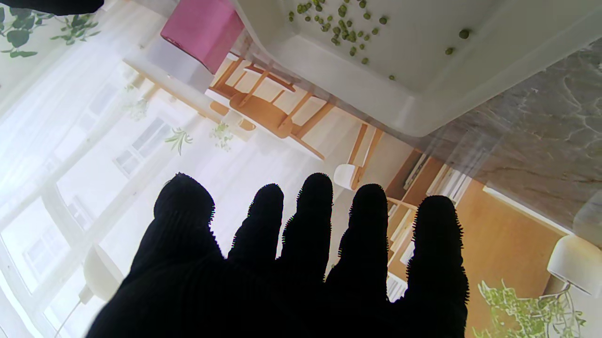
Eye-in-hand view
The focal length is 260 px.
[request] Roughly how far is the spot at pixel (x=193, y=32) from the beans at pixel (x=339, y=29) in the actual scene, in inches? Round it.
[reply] 6
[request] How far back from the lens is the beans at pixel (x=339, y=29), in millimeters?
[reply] 255
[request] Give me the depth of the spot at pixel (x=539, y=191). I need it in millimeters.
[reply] 339
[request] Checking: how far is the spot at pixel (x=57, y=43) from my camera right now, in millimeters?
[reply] 769
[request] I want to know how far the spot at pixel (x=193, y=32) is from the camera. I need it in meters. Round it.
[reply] 0.27
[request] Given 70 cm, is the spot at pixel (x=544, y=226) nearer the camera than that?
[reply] yes
